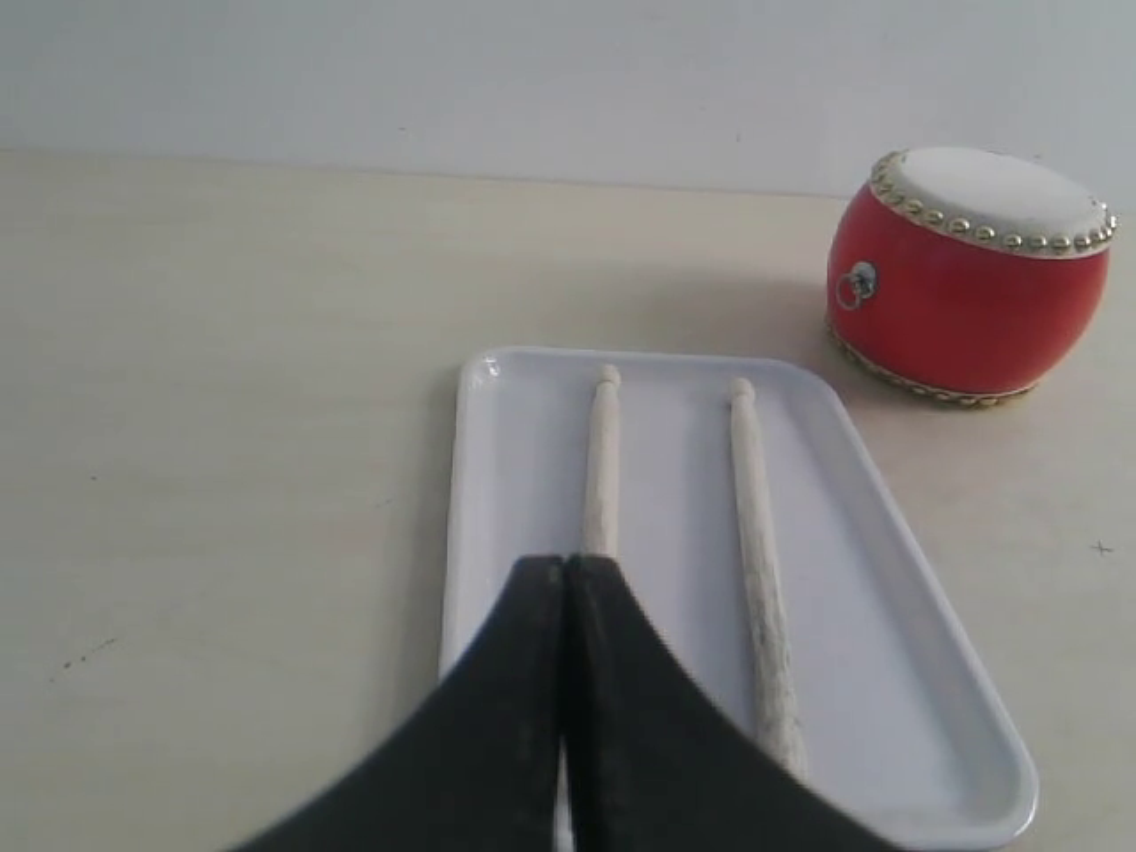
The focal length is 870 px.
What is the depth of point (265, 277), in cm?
51.3
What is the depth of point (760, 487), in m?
0.41
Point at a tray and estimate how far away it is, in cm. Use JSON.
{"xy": [923, 639], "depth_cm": 34.1}
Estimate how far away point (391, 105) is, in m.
0.62
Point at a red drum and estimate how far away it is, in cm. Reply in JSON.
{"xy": [968, 270], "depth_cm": 42.7}
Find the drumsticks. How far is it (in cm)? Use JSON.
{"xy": [604, 458], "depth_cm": 41.1}
